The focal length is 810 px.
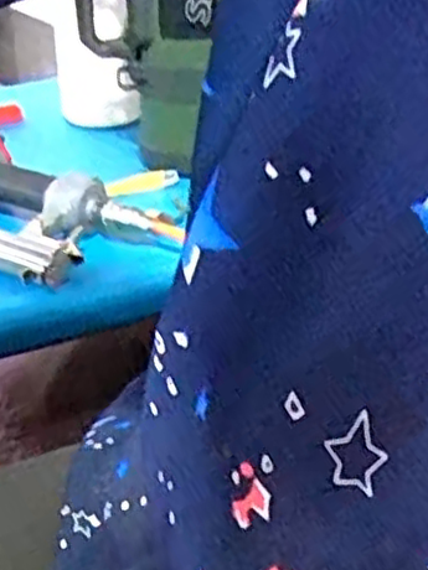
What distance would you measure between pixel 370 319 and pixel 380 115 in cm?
4.1

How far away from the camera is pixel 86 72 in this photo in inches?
38.63

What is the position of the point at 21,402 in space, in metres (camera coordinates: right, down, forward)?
(-0.265, 0.161, 1.092)

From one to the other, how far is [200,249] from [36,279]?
45.6 cm

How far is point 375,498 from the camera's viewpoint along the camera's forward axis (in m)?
0.16

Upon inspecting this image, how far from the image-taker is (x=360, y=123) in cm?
17.9

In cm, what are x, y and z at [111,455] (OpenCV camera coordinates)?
(-5.5, 9.2, 42.8)

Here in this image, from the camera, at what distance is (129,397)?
19.04 inches

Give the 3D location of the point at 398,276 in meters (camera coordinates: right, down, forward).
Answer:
(0.036, -0.001, 0.169)

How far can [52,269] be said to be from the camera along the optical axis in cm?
65.2

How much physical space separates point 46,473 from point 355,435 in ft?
1.08

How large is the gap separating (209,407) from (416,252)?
0.07 metres

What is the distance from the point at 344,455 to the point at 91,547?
0.24 m

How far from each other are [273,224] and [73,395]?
880 millimetres

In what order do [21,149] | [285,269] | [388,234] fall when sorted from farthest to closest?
1. [21,149]
2. [285,269]
3. [388,234]

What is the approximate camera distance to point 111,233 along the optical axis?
2.409 ft

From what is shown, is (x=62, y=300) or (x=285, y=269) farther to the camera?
(x=62, y=300)

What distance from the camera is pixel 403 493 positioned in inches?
6.21

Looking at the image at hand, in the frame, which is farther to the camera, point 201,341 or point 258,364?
point 201,341

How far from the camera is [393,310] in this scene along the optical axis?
0.553 feet

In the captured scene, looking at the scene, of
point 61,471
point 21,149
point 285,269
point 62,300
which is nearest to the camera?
point 285,269

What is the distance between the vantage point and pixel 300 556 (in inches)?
7.03

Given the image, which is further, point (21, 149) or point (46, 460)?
point (21, 149)
